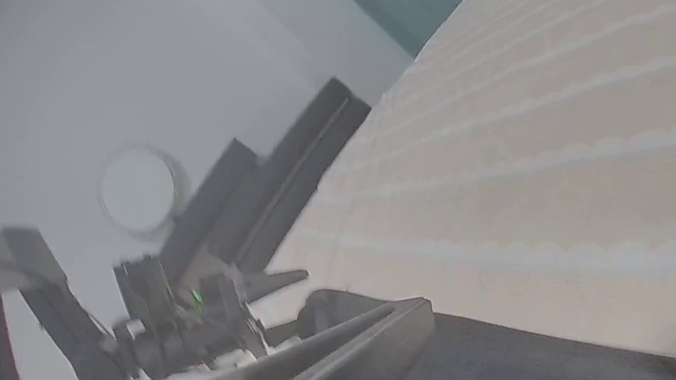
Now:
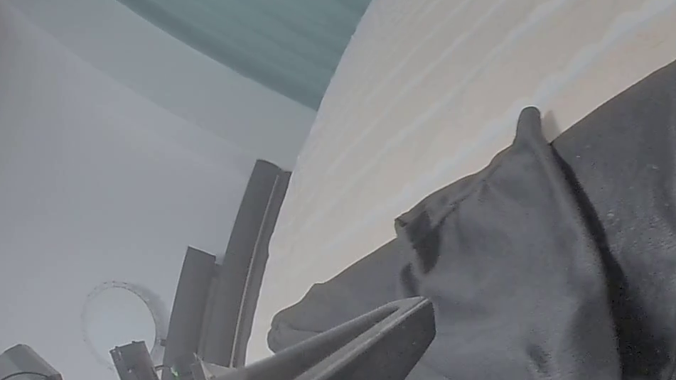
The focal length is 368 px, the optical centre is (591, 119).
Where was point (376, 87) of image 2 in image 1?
[529, 56]
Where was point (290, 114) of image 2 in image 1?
[381, 47]
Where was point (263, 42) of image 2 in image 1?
out of view
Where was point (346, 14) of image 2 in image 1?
out of view
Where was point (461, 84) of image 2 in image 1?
out of view
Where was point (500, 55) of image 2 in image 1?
out of view
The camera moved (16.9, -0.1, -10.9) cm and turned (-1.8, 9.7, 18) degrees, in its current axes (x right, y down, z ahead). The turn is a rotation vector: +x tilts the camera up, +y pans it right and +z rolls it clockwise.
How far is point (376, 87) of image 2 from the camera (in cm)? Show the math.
Match in image 1: (529, 56)
Lens distortion: too large to triangulate
Depth ≈ 53.1 cm
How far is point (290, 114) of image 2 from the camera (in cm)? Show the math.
Match in image 1: (381, 47)
Lens distortion: too large to triangulate
Depth ≈ 201.3 cm
